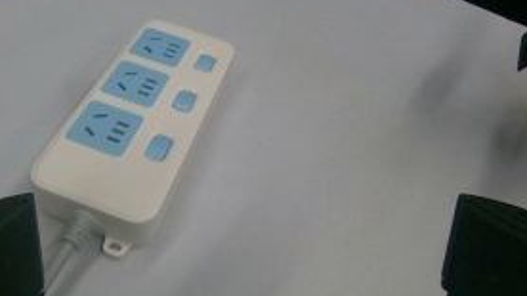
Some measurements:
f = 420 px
Input: Which edge of the photo, right or left, is the white power strip farther from?
Output: Right
Input: For someone standing behind the camera and looking the same way, is the white power strip to their left or right?
Output: Left
